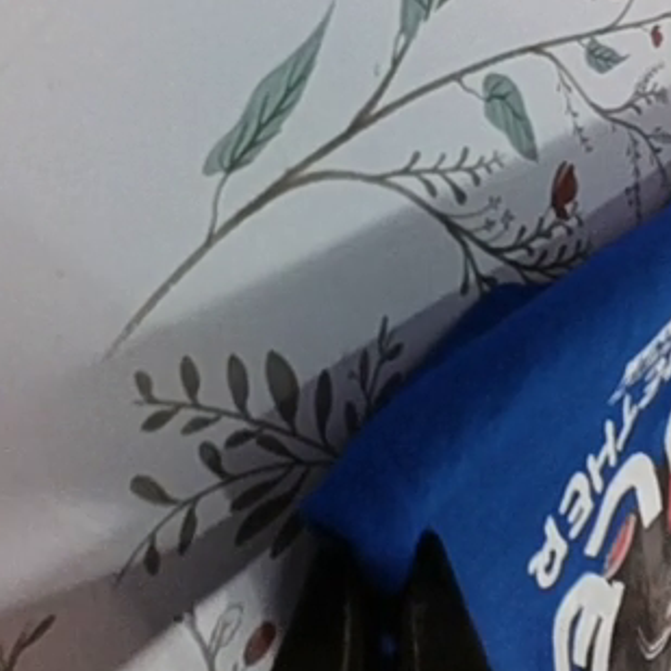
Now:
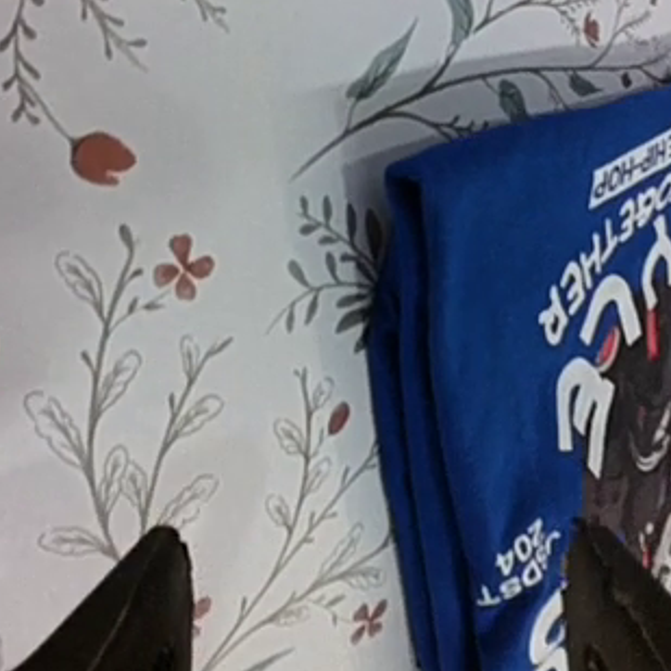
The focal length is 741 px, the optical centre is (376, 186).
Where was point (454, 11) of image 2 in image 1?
out of view
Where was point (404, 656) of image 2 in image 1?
out of view
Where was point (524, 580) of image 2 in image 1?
out of view
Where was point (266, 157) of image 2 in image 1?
[50, 329]
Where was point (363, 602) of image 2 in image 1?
out of view
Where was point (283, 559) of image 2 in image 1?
out of view
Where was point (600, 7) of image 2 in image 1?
out of view
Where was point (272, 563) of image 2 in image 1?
out of view
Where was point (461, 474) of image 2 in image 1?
out of view
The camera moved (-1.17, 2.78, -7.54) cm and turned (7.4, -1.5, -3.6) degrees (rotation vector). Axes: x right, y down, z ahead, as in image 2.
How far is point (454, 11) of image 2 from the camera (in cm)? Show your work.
Match in image 1: out of view, so can't triangulate
Depth ≈ 18.6 cm
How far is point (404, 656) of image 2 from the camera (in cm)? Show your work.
Match in image 1: out of view, so can't triangulate
Depth ≈ 18.8 cm
